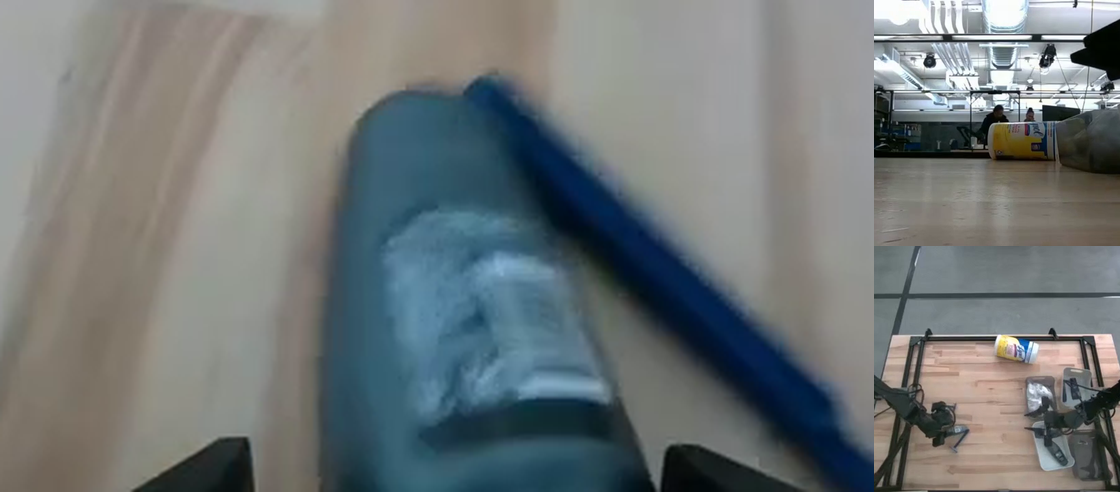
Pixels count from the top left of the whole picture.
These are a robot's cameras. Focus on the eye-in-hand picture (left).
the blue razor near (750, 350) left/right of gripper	Right.
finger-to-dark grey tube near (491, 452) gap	14 mm.
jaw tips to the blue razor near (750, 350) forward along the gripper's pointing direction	33 mm.
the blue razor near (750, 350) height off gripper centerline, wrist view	5 mm up.
